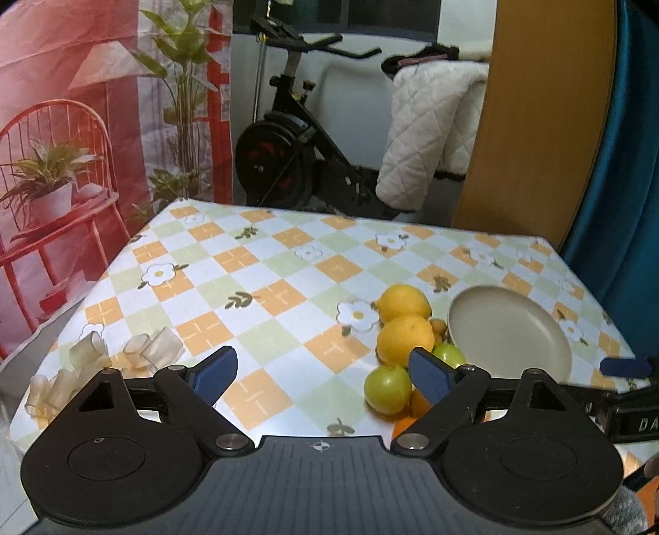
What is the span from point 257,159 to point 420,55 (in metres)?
0.86

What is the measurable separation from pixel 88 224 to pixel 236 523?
972 millimetres

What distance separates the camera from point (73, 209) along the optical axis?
0.64m

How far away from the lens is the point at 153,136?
2.581ft

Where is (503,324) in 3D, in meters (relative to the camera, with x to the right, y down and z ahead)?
(0.256, 0.065, 0.378)

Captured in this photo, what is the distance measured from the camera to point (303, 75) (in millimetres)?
1291

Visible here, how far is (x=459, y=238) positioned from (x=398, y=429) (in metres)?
0.44

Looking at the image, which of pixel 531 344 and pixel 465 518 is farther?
pixel 531 344

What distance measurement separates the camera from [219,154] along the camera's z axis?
3.474 ft

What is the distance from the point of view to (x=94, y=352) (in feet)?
0.87

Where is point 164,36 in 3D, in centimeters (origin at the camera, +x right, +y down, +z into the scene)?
(-47.5, -73.2, 61.8)

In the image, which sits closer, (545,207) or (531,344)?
(531,344)

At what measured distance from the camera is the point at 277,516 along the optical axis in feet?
0.13

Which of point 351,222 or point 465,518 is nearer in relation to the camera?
point 465,518

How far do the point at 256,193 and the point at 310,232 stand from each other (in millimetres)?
1021

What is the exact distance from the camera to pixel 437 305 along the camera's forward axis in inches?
16.24

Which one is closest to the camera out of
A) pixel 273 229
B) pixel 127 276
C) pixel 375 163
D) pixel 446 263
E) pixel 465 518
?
pixel 465 518

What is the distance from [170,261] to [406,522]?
1.579ft

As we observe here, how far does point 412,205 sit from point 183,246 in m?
0.71

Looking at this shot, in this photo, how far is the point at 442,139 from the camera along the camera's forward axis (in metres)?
0.78

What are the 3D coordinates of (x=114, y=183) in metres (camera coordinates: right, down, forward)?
(-0.622, -0.285, 0.740)

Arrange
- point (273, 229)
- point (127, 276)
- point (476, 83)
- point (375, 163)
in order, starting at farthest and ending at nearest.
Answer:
point (375, 163) → point (476, 83) → point (273, 229) → point (127, 276)

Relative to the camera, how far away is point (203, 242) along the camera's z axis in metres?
0.49
